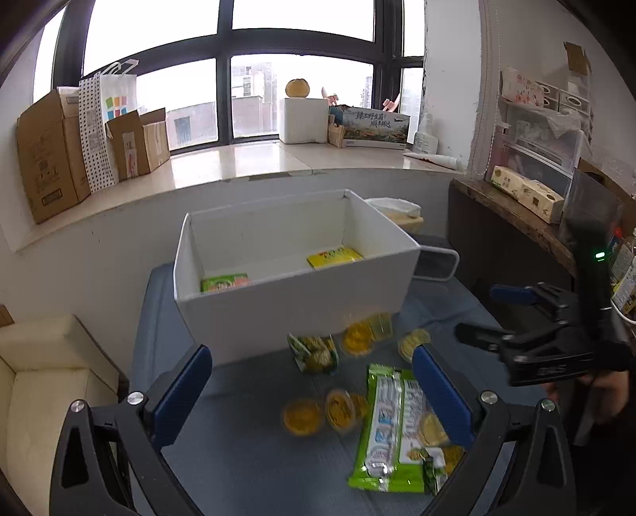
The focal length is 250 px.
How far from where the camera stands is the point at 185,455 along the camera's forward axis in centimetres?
17.8

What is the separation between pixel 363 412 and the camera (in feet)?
0.749

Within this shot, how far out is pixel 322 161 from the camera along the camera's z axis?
22.37 inches

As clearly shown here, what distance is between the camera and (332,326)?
306mm

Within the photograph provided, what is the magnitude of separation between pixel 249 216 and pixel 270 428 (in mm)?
313

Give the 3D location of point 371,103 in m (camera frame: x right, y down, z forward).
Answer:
(0.274, -0.819, 0.931)

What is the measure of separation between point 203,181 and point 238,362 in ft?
1.227

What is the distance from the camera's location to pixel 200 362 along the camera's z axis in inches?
3.66

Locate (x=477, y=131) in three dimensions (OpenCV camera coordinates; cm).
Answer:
(52.7, -46.1, 55.3)

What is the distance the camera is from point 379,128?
76.6cm

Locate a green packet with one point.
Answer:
(224,282)

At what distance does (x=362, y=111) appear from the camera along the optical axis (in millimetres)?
707

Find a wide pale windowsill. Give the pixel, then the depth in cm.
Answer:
(223, 166), 54.0 cm

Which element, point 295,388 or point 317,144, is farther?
point 317,144

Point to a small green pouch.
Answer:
(316, 353)

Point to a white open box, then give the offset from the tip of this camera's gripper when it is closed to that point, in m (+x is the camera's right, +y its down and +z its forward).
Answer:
[295,309], offset (-0.020, 0.003, 0.131)

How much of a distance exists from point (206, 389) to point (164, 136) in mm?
845

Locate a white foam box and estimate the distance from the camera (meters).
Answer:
(303,119), 0.733 meters

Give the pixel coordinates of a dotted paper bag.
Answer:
[97, 134]

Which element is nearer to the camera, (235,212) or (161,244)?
(235,212)

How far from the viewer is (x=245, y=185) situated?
0.473m

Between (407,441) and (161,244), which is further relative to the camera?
(161,244)

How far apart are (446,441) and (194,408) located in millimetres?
280
